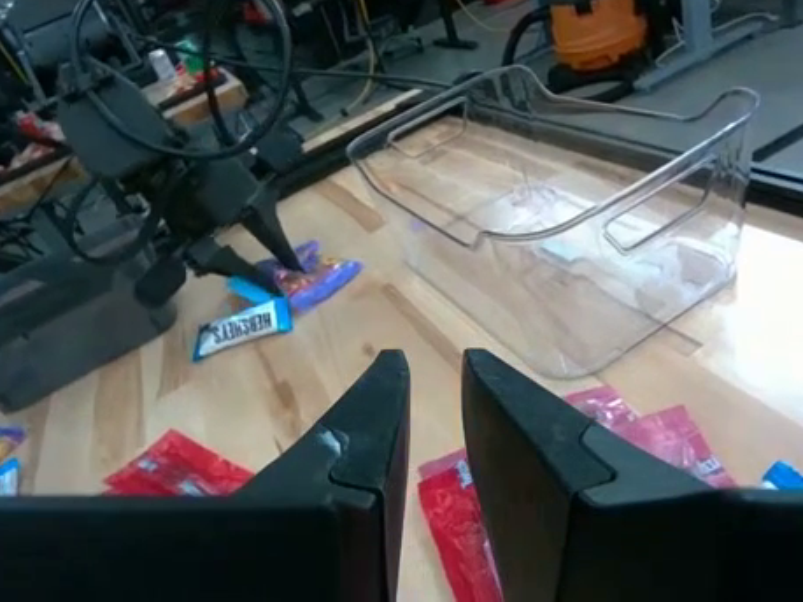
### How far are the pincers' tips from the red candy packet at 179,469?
Approx. 271 millimeters

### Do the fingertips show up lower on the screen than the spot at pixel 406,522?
No

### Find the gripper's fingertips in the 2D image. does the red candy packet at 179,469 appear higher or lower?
Lower

